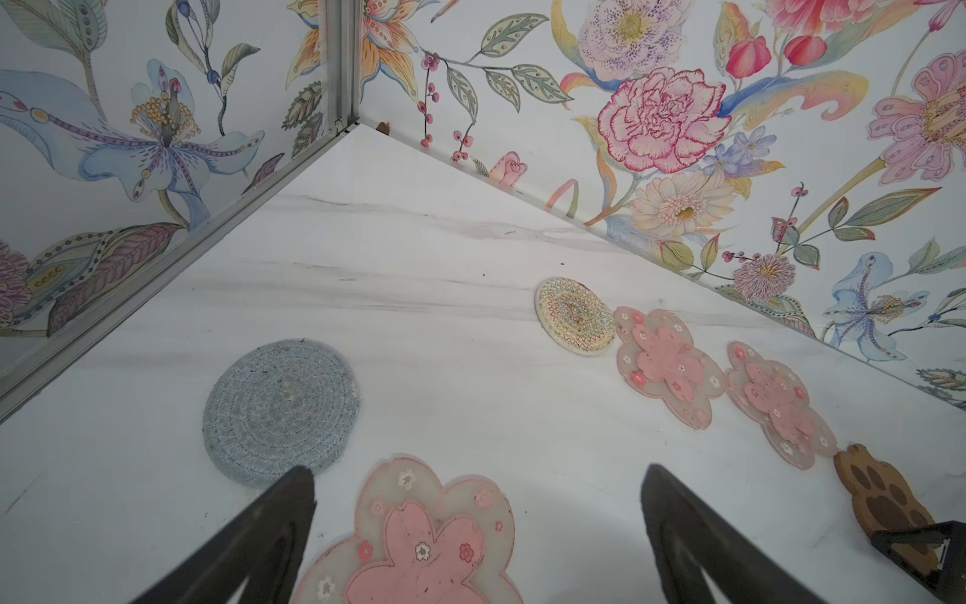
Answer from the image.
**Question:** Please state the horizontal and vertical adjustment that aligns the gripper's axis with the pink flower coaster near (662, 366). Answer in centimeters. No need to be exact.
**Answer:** right 23 centimeters, down 17 centimeters

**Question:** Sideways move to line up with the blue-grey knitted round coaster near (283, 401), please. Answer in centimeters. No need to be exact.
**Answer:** left 15 centimeters

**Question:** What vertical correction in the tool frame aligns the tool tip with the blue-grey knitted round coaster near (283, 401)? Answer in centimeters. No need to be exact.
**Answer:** down 10 centimeters

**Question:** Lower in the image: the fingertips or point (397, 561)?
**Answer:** point (397, 561)

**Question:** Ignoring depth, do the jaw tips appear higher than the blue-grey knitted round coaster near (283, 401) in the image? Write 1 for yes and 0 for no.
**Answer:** 0

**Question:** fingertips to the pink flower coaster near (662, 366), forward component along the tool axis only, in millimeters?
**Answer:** 269 millimeters

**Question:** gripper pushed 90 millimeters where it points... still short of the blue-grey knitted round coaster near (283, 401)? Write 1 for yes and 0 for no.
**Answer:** 1

